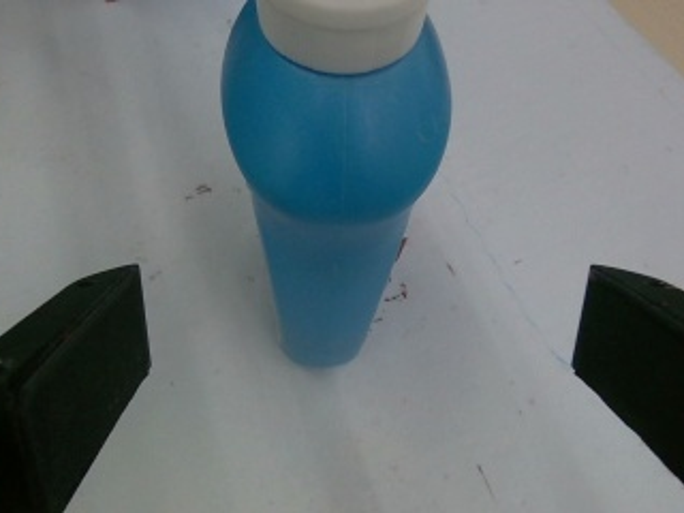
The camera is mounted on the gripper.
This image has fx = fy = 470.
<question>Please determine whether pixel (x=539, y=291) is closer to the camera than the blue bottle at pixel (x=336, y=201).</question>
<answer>no</answer>
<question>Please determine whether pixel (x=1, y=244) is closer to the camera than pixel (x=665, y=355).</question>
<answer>no</answer>
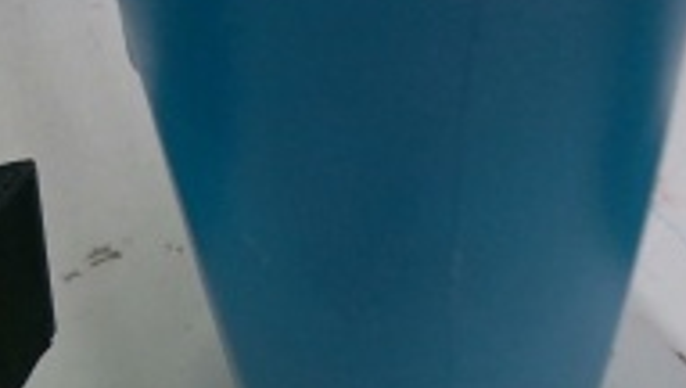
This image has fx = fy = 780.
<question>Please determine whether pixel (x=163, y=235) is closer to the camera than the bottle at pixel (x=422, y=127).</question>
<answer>no</answer>
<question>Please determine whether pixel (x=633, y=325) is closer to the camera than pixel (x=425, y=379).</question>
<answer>no</answer>
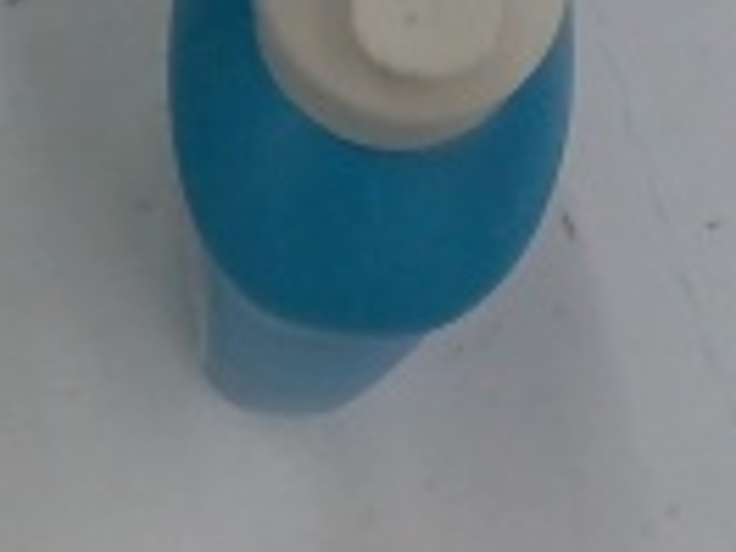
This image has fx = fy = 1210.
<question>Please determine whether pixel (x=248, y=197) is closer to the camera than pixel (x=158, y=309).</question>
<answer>yes</answer>
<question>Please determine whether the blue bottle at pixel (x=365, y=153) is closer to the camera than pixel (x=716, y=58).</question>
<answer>yes</answer>
